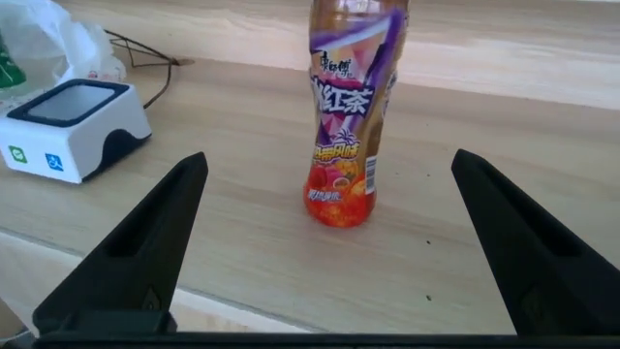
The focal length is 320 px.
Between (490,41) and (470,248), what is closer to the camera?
(470,248)

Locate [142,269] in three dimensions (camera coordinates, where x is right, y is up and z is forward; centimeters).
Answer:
(-3.8, -2.2, 7.3)

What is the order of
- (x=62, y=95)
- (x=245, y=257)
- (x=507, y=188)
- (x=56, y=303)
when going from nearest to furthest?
(x=56, y=303) < (x=507, y=188) < (x=245, y=257) < (x=62, y=95)

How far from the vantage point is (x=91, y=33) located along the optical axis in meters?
0.51

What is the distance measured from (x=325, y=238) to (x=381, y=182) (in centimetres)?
9.7

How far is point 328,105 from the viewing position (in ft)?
0.71

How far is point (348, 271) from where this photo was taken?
238 millimetres

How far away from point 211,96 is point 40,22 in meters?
0.30

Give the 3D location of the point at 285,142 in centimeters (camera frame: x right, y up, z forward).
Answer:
(-2.9, 3.9, 39.4)

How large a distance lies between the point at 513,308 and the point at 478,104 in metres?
0.47

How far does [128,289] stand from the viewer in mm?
68

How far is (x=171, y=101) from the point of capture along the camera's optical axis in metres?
0.51

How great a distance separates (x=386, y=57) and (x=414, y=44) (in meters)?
0.39

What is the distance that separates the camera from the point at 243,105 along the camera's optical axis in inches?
19.35

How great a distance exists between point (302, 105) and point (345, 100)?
0.28 m

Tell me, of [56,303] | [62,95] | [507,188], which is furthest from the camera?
[62,95]

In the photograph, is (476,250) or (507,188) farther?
(476,250)

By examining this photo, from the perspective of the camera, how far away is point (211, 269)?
24.0cm

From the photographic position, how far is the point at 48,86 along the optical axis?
548 mm

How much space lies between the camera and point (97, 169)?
13.35 inches

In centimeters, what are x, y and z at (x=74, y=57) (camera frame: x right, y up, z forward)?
(-36.0, 17.8, 48.4)

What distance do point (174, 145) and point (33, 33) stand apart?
0.40 meters

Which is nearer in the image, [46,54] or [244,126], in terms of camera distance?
[244,126]
